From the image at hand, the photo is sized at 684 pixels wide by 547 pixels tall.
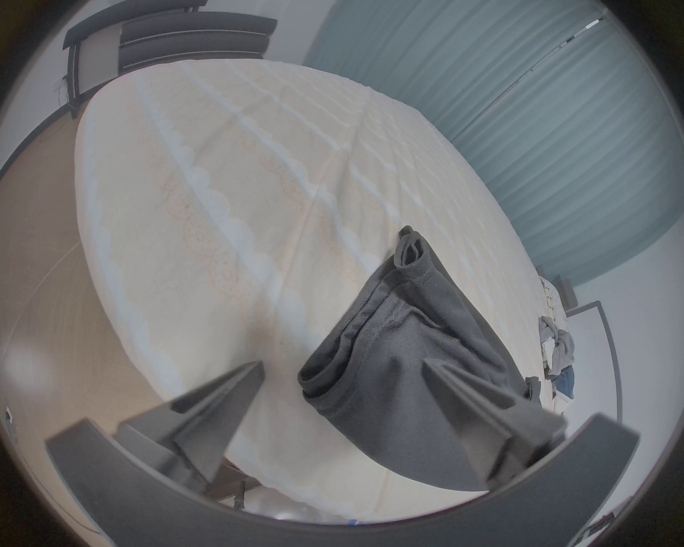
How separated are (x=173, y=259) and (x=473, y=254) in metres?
0.375

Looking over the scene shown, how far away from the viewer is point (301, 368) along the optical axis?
93 millimetres

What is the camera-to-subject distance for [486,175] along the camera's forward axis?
1.074m

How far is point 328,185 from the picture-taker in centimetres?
15.4

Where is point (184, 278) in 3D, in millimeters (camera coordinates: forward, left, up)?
(80, 83, -2)

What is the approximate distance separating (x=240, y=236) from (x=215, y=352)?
6.7cm

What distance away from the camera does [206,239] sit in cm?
9.2

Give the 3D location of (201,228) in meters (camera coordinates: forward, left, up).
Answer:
(0.092, 0.083, 0.027)

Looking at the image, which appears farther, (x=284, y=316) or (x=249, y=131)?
(x=249, y=131)

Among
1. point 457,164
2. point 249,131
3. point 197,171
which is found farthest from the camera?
point 457,164

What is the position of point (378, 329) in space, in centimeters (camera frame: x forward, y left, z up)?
(12.5, -2.6, -3.9)

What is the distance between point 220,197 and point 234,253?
0.043 m

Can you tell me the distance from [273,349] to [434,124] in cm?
171.1

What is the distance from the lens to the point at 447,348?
0.492 ft

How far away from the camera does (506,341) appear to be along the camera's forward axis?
0.779 ft

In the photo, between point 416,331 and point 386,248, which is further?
point 386,248

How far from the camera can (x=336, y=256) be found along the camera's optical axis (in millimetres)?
132

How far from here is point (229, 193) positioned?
0.109m

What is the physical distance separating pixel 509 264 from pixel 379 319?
54.6cm

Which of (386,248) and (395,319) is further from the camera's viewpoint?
(386,248)

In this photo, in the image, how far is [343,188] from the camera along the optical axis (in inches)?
6.54

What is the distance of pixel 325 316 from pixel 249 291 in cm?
4.7

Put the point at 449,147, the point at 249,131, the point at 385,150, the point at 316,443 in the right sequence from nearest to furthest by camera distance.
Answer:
the point at 316,443 → the point at 249,131 → the point at 385,150 → the point at 449,147
